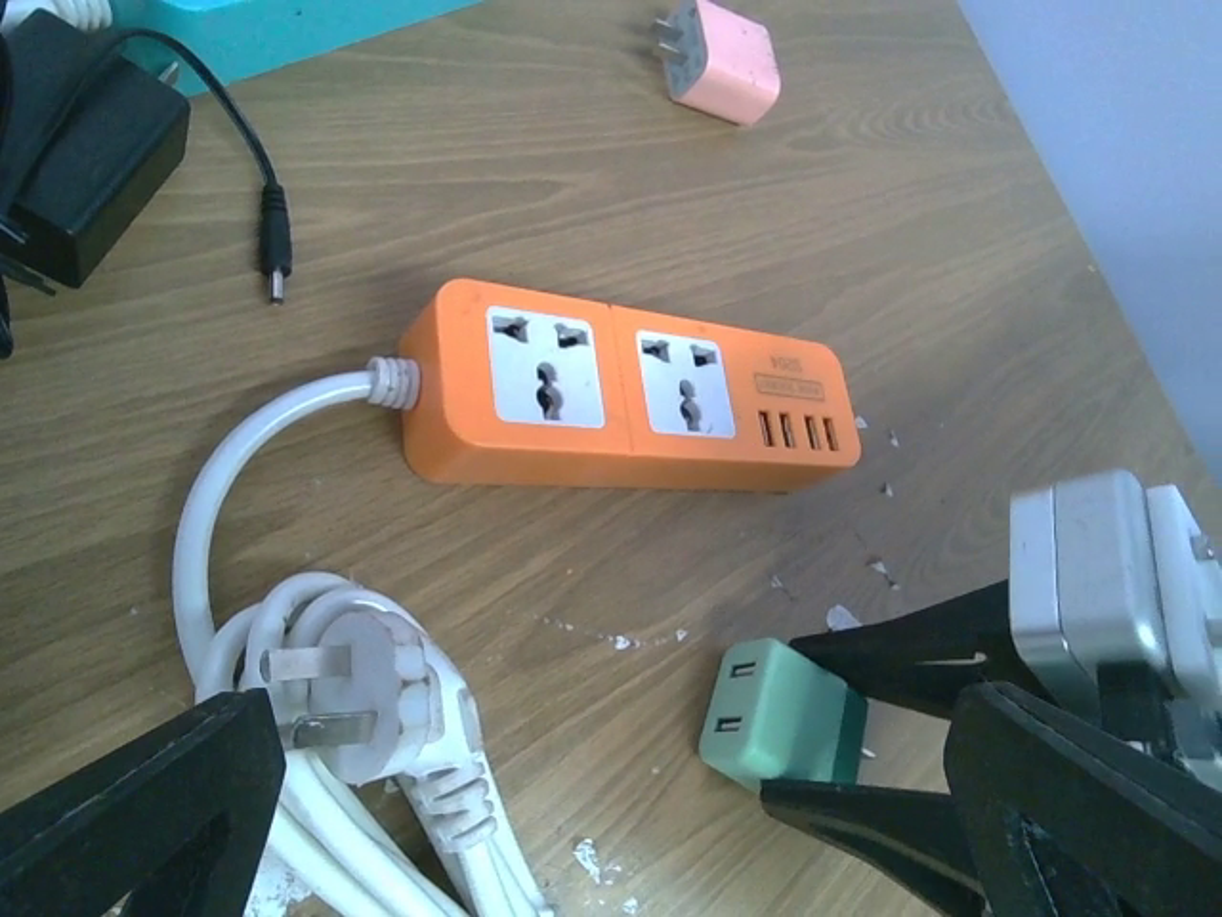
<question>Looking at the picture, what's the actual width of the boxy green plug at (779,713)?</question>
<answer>The boxy green plug at (779,713): about 5.1 centimetres.</answer>
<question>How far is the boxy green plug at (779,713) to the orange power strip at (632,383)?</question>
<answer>Somewhere around 10.8 centimetres.</answer>
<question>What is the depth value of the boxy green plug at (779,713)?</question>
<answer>Depth: 22.3 centimetres.</answer>
